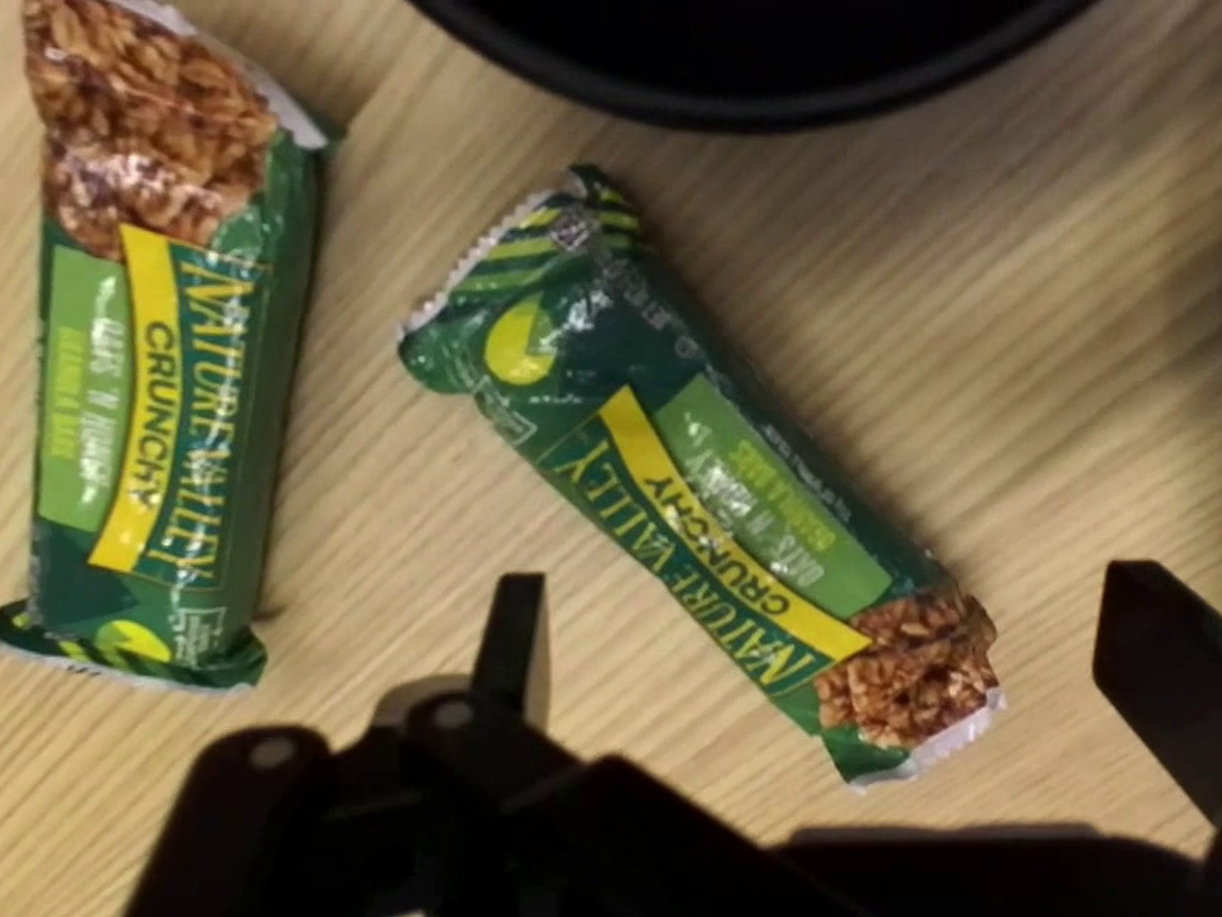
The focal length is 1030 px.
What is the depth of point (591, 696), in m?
0.23
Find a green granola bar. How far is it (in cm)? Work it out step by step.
Position in the image: (694, 492)
Edges: (476, 241), (958, 746)
Apparent size = √((958 - 476)² + (746 - 241)²) = 698 px
Real size ≈ 13.3 cm
Depth = focal length × real size / apparent size = 1030 × 13.3 / 698 = 19.6 cm
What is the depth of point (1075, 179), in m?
0.18
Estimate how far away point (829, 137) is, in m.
0.18
